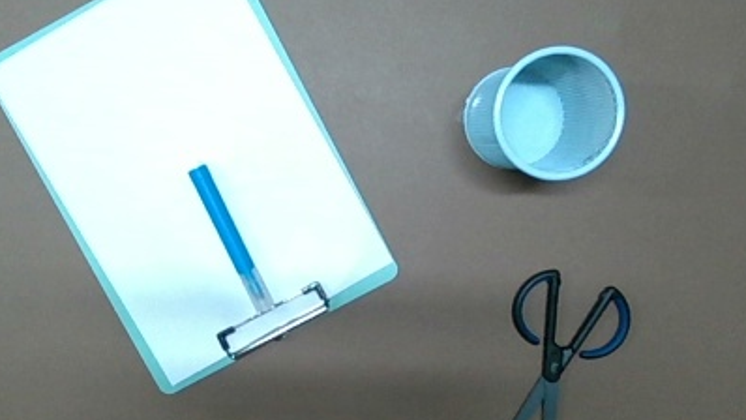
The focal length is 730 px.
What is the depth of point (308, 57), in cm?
58.0
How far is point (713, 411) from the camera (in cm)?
60.7
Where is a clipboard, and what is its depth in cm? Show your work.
Pixel: (167, 77)
Opposite edges: (71, 230), (309, 103)
Size in the image = √((309 - 71)² + (230 - 103)²) = 270 px
Real size ≈ 22.0 cm
Depth = focal length × real size / size in the image = 730 × 22.0 / 270 = 59.5 cm
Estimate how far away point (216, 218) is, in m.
0.58
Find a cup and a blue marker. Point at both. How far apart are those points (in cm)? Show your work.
Cup: at (546, 115), depth ≈ 57.6 cm
Blue marker: at (201, 175), depth ≈ 57.5 cm
Difference in the image plane ≈ 27.8 cm
Depth difference = 57.6 - 57.5 = 0.1 cm
Straight-line distance = √(difference in the image plane² + depth difference²) = √(27.8² + 0.1²) = 27.8 cm
